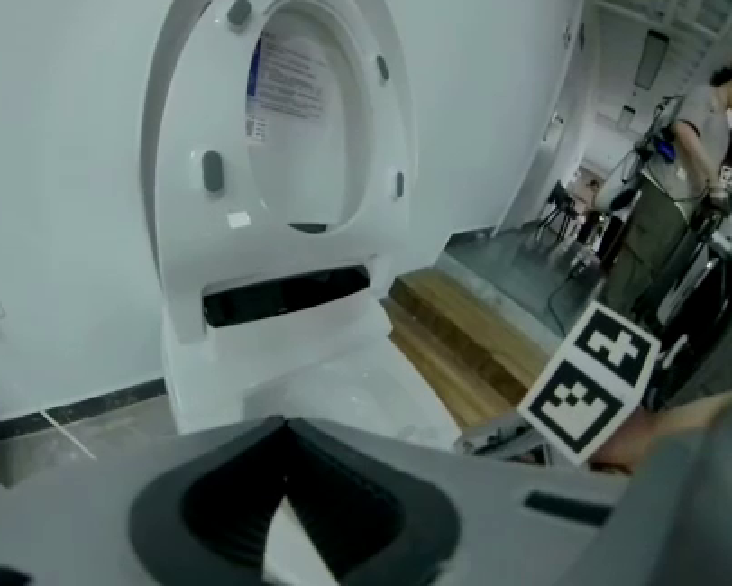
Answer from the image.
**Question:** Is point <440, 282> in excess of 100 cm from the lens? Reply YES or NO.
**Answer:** YES

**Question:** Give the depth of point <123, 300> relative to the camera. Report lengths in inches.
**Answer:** Roughly 14.8 in

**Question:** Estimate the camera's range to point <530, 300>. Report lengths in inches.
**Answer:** Roughly 55.1 in

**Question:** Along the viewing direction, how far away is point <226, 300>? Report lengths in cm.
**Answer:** Roughly 30.6 cm

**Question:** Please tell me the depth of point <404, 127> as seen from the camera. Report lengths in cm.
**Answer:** Roughly 40.8 cm

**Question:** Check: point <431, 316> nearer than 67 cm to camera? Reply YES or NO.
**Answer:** NO

